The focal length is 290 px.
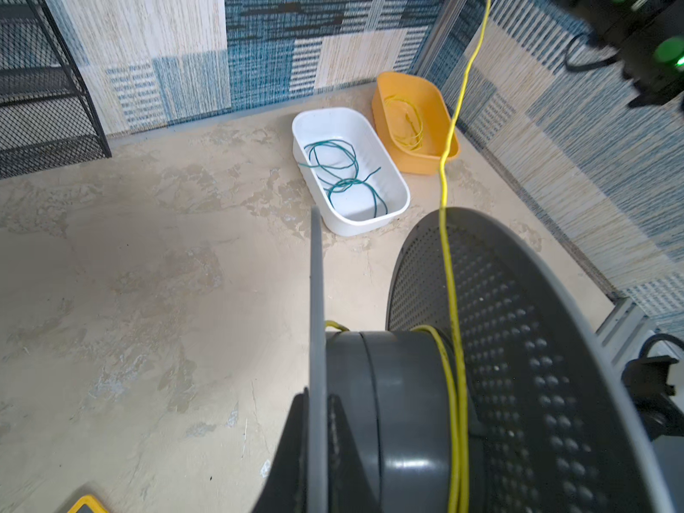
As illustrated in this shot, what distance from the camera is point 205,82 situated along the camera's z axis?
51.9 cm

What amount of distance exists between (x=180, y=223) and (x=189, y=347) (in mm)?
185

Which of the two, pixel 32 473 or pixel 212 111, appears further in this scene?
pixel 212 111

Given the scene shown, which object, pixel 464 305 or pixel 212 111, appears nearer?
pixel 464 305

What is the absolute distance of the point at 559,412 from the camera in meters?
0.09

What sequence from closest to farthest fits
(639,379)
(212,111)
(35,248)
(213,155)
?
(35,248), (639,379), (213,155), (212,111)

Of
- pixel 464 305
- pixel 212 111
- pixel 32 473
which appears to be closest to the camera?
pixel 464 305

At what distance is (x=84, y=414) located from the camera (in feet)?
1.04

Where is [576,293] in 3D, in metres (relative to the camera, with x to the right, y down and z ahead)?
(0.486, 0.070, 0.645)

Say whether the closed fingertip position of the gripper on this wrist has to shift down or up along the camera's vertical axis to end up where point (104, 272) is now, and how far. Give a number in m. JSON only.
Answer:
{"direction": "up", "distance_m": 0.026}

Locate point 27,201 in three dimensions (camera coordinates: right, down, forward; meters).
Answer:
(-0.465, -0.075, 0.385)

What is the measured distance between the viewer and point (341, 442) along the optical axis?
2.94 inches

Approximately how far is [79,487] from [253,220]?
36.9cm

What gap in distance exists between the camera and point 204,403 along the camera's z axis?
0.36 meters

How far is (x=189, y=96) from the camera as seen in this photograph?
518 mm

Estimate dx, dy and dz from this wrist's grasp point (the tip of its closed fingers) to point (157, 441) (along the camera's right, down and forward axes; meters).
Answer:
(-0.211, 0.156, 0.233)

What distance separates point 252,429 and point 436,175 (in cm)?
58.7

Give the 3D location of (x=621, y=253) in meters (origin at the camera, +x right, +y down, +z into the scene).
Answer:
(0.594, -0.007, 0.666)

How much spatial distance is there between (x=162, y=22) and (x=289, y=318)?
465mm

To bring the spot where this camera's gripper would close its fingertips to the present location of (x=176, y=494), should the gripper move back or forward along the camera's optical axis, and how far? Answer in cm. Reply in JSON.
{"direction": "forward", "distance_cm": 22.1}

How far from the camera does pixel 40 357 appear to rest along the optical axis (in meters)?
0.32

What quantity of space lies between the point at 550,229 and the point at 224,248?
75.0 cm

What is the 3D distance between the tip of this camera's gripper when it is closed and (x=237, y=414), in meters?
0.33

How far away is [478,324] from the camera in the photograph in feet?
0.40

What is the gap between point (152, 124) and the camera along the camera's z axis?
0.52m

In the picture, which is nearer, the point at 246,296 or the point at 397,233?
the point at 246,296

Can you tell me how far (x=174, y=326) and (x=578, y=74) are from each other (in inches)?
33.43
